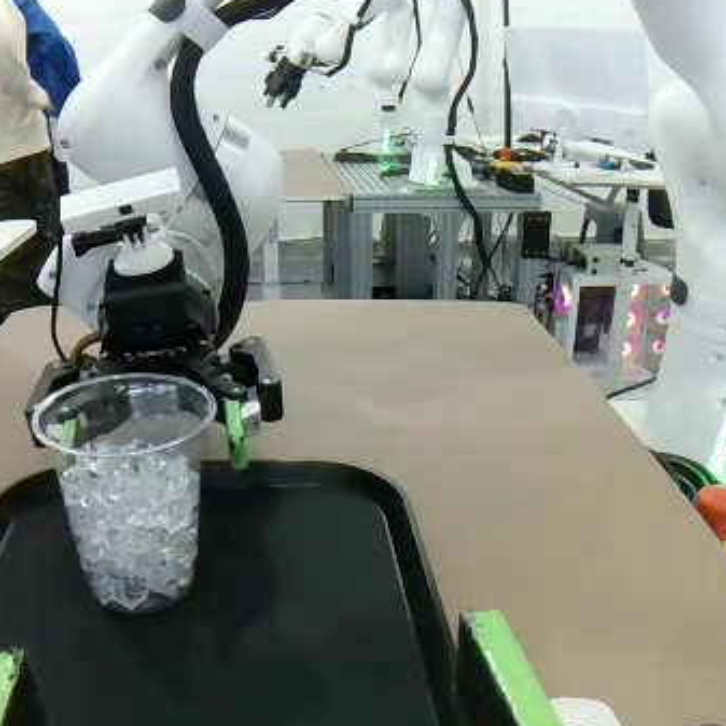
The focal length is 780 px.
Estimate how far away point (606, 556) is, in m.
0.44
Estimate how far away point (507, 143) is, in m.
2.70
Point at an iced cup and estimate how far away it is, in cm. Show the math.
Pixel: (102, 423)
Edge pixels: (99, 602), (129, 375)
Span in pixels = √((129 - 99)² + (602 - 375)²) = 229 px
Real span ≈ 12.6 cm
Depth = focal length · real span / span in pixels = 780 · 12.6 / 229 = 42.9 cm
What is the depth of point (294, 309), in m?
0.85
